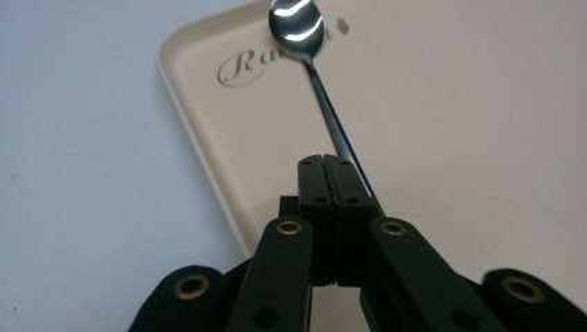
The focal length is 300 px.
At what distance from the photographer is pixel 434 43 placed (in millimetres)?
198

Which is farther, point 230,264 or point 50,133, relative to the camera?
point 50,133

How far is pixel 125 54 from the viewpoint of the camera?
214mm

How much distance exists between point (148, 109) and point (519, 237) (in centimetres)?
20.0

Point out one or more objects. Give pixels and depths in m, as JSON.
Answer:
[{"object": "spoon", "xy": [296, 28], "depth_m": 0.191}]

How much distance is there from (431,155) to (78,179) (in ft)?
0.591

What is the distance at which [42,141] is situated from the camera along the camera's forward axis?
0.170m

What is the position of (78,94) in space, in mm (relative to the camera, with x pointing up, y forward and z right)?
(46, 192, -139)

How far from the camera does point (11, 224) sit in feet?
0.463

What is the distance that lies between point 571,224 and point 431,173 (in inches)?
2.28

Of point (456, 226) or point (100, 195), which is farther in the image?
point (100, 195)

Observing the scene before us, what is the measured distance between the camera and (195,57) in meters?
0.202

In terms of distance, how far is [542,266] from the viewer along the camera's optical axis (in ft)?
0.384

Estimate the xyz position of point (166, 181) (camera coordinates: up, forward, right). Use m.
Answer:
(-0.008, 0.151, -0.064)

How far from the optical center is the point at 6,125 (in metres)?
0.179

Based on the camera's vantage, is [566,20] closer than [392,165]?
No

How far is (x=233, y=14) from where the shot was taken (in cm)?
21.5

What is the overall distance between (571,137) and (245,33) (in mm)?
202
